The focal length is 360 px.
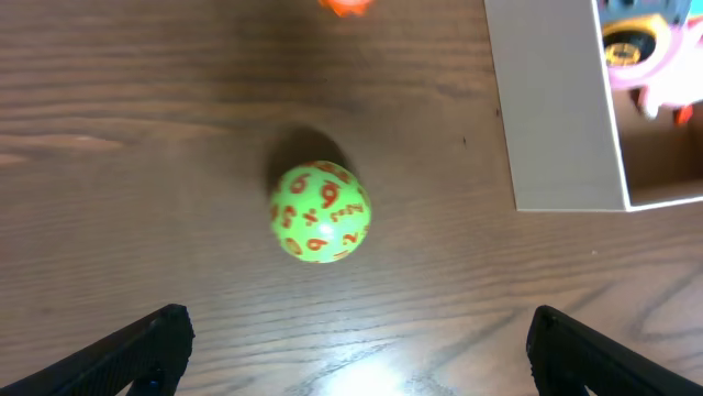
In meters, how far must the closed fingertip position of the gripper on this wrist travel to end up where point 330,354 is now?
0.193

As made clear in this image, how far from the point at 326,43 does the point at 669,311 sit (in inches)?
14.87

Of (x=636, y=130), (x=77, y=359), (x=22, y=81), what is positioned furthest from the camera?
(x=636, y=130)

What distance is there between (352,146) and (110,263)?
191 mm

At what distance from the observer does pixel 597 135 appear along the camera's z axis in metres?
0.200

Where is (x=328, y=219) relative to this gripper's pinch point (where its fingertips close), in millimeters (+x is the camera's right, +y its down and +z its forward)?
(-14, -22, 110)

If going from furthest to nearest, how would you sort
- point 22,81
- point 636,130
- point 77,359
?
point 636,130 → point 22,81 → point 77,359

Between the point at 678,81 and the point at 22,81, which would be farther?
the point at 678,81

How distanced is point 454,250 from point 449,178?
0.057 meters

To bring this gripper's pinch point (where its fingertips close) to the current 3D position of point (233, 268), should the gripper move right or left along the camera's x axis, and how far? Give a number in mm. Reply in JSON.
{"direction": "left", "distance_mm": 87}

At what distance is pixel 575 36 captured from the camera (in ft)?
0.678

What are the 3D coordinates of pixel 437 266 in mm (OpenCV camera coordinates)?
(66, 54, 284)

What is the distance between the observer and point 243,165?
0.861 feet

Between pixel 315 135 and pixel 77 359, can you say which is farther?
pixel 315 135

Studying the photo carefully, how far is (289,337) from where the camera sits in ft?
0.866

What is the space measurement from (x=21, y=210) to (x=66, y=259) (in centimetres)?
4.3

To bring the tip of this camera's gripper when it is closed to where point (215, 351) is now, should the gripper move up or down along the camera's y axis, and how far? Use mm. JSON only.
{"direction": "down", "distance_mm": 76}

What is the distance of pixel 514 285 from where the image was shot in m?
0.293

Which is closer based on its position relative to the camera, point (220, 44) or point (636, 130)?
point (220, 44)

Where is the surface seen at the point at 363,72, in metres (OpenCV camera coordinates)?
(0.006, -0.099, 0.279)

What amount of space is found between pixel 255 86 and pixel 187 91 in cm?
4.9

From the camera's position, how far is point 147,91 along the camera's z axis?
0.830ft

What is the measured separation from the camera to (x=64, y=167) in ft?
0.798

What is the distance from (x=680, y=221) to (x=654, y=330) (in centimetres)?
10.1

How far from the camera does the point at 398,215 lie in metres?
0.280

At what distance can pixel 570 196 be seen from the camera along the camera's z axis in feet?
0.752

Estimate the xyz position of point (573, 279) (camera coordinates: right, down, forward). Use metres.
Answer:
(0.187, 0.069, 0.302)
